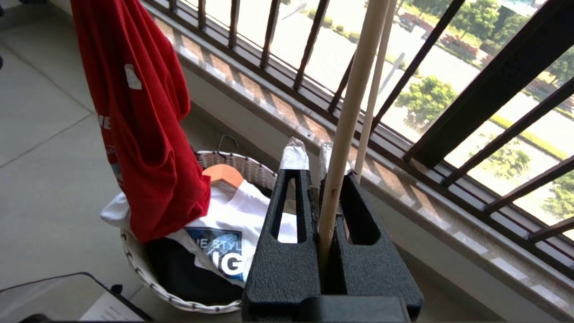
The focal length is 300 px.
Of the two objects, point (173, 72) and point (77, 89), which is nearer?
point (173, 72)

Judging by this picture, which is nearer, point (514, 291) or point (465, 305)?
point (514, 291)

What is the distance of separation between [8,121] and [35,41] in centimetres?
42.8

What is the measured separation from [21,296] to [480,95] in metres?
1.02

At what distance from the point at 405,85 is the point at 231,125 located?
0.60m

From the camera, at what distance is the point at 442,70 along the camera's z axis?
27.57 inches

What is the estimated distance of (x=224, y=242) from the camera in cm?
60.4

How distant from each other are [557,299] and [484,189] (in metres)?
0.32

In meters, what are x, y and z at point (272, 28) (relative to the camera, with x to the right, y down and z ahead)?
(-0.040, -0.365, 0.827)

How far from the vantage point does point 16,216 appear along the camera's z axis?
2.867 ft

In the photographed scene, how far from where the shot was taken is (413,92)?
780 mm

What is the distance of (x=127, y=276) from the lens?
0.84m

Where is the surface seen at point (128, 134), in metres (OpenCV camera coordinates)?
(-0.200, -0.035, 0.380)

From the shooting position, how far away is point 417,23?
654 millimetres

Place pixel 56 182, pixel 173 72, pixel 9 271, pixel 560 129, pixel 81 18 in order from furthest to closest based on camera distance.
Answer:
1. pixel 56 182
2. pixel 9 271
3. pixel 560 129
4. pixel 173 72
5. pixel 81 18

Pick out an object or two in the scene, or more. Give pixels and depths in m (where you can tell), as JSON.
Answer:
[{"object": "wooden hanger", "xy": [223, 174]}, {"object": "blue printed graphic", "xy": [225, 243], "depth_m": 0.604}, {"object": "white neck label", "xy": [133, 77], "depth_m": 0.345}]

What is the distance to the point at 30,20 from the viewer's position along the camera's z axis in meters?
1.28

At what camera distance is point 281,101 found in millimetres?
951
